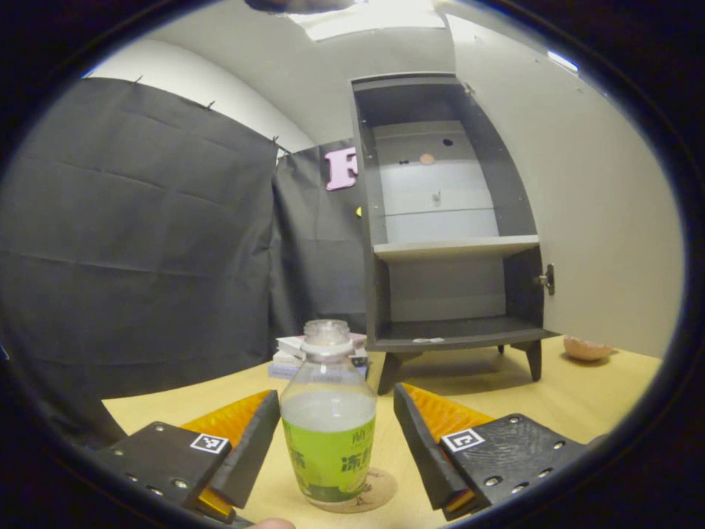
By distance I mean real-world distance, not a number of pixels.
distance the point at x=214, y=178 to the point at x=499, y=241: 141.5 cm.
the point at x=214, y=178 depth: 112.2 cm.
depth at the point at x=416, y=391: 13.1 cm.
the point at x=186, y=380 camera depth: 72.4 cm.
the point at x=499, y=241 observed depth: 41.9 cm.
the point at x=406, y=278 range from camera: 72.1 cm.
spatial distance the point at x=416, y=391 to the point at x=400, y=230: 71.0 cm.
